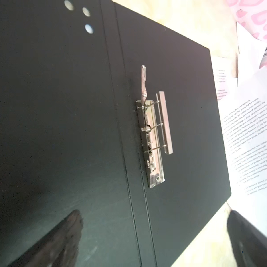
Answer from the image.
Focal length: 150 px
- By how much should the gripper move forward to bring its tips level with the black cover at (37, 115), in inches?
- 1.7 inches
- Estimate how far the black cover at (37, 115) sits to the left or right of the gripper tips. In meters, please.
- 0.084 meters to the left
